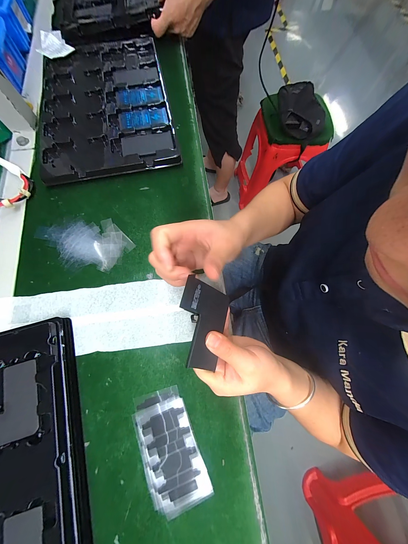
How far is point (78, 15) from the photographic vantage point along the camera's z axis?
1.371 ft

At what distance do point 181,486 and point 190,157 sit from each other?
0.463 metres

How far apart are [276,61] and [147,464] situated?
2.179m

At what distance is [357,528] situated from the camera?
60.4 cm

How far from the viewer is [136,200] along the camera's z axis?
32.0 centimetres

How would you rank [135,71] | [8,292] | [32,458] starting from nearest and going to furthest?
[32,458] → [8,292] → [135,71]

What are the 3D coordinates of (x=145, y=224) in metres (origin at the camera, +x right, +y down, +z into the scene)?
(-0.094, -0.077, 0.307)

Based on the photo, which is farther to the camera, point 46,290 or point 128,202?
point 128,202

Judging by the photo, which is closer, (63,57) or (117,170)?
(117,170)

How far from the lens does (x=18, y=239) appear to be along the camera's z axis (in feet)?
0.967

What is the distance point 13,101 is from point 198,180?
0.321 meters

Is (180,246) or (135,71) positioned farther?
(135,71)

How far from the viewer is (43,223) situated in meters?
0.304

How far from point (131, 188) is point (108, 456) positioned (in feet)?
1.218

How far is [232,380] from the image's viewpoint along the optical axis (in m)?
0.184

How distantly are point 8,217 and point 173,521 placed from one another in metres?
0.459

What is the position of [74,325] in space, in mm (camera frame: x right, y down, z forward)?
(-178, 74, 262)

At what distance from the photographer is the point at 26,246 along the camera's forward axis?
29.3 cm

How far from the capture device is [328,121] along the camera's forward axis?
28.17 inches

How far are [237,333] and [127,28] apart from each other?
0.735 m

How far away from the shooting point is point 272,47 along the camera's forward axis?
1.426 meters

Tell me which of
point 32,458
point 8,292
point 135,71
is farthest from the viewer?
point 135,71

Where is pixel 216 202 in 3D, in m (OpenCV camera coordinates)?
(0.074, -0.414, 1.142)
